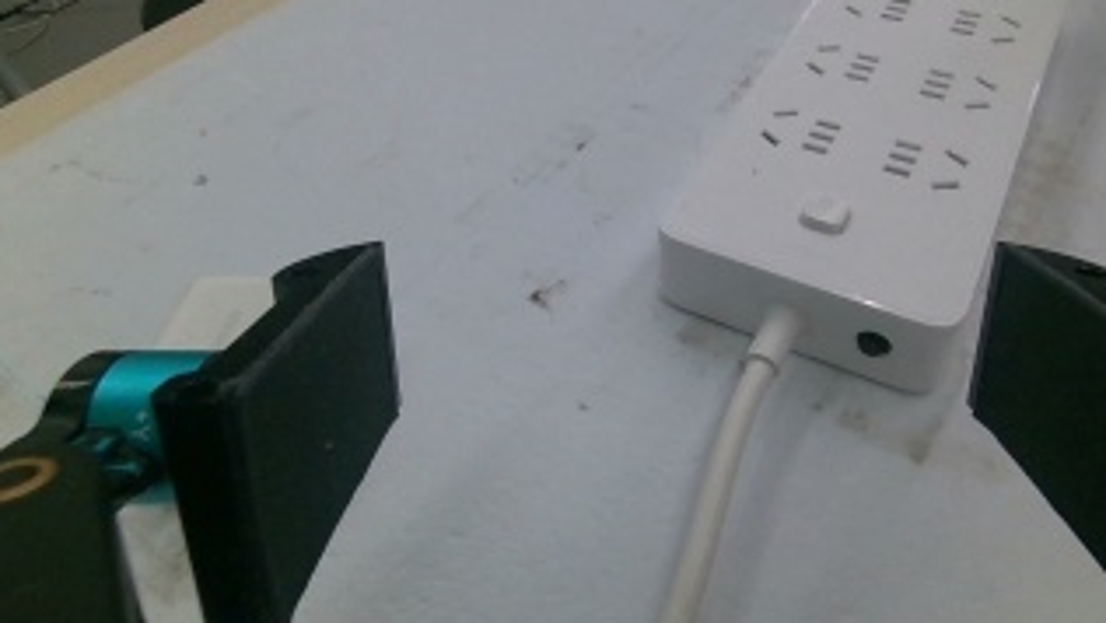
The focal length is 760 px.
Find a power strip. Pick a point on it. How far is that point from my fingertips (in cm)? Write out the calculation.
Where the fingertips would meet: at (681, 327), depth ≈ 11.4 cm
Power strip: at (831, 222), depth ≈ 21.0 cm
Ahead = object depth - fingertip depth = 21.0 - 11.4 = 9.6 cm
Right of the fingertips ≈ 5.0 cm
Down from the fingertips ≈ -2.3 cm
Straight-line distance = √(ahead² + right² + down²) = √(9.6² + 5.0² + (-2.3)²) = 11.1 cm
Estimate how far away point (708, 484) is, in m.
0.18
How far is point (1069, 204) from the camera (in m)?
0.25
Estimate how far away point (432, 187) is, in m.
0.28
